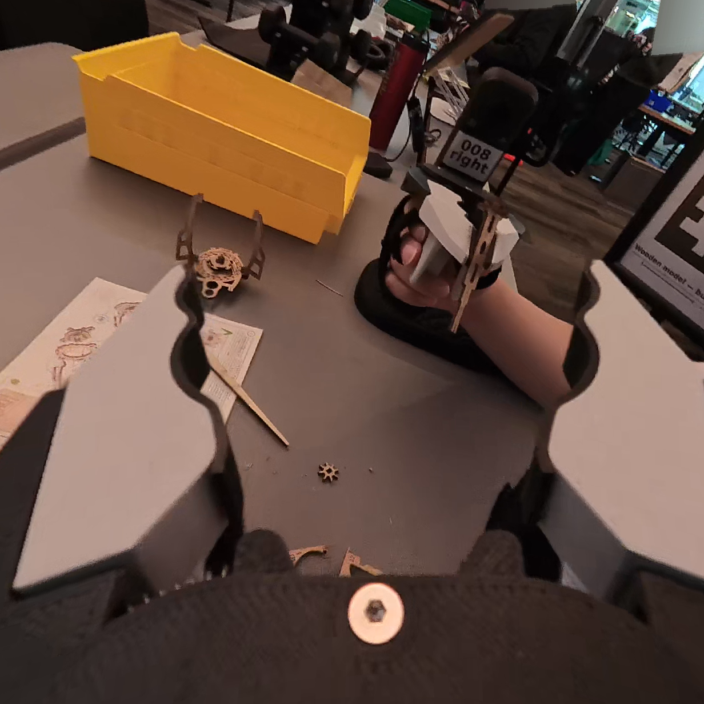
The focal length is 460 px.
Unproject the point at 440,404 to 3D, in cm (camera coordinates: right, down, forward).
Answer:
(8.4, 4.5, 43.3)

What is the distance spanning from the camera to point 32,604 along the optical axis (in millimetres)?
63

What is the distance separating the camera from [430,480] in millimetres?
375

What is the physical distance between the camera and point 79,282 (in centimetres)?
38.9

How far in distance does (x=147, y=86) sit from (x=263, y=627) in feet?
2.207

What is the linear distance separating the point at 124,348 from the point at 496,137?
1.054 feet

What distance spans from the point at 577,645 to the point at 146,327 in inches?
3.68

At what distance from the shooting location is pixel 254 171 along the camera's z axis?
18.81 inches

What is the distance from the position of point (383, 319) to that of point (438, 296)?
137 millimetres

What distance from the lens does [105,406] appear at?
3.41 inches

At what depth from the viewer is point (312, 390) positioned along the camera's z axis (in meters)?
0.395

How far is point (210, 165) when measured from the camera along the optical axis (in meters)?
0.484

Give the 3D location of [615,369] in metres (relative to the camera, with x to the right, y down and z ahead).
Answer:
(0.050, 0.003, 0.085)

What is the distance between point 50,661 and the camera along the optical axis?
58mm

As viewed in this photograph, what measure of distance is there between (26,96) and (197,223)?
0.929ft

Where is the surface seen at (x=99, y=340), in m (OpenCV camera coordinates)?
(-0.184, -0.013, 0.359)

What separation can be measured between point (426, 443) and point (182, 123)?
0.390 meters

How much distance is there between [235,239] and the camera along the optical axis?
1.626 ft
